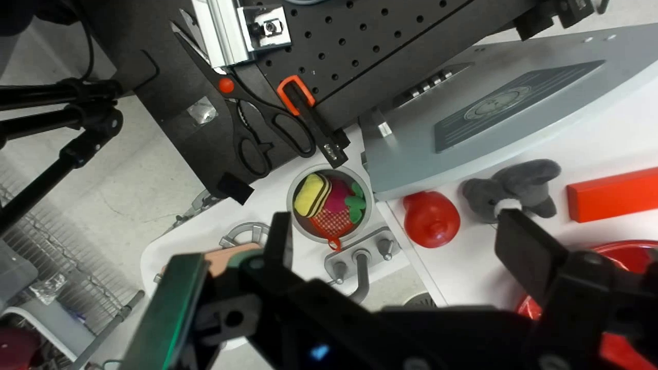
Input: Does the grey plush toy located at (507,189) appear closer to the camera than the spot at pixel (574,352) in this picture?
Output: no
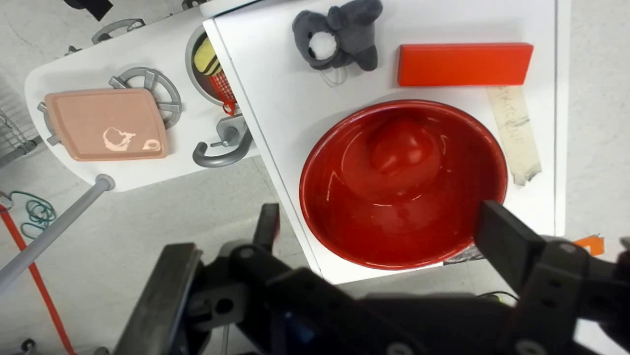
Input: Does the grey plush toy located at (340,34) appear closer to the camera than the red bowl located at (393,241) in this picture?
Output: yes
